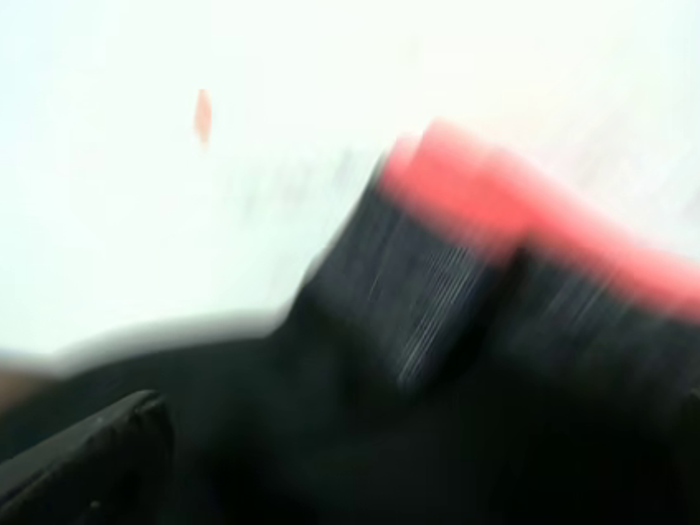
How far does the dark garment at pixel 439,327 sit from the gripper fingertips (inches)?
The gap is 1.9in.
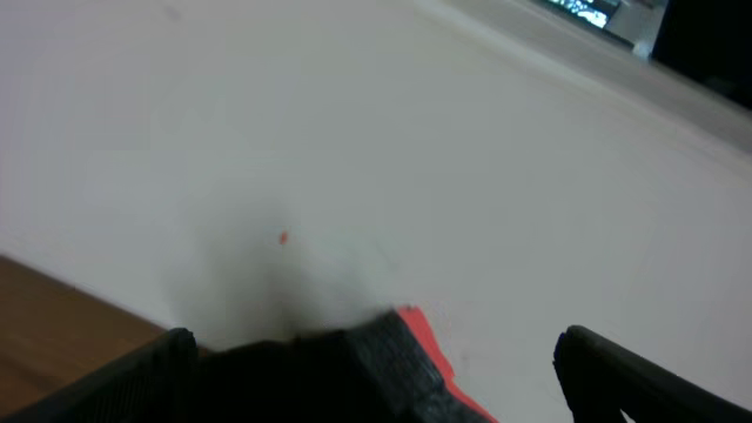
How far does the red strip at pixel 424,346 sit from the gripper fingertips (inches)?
The gap is 9.3in.
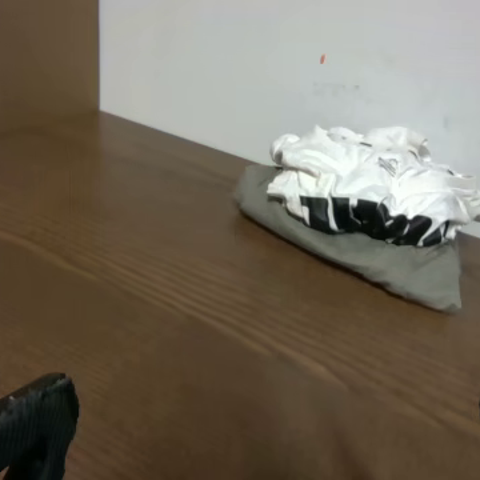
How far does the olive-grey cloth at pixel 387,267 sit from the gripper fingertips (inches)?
The gap is 13.8in.
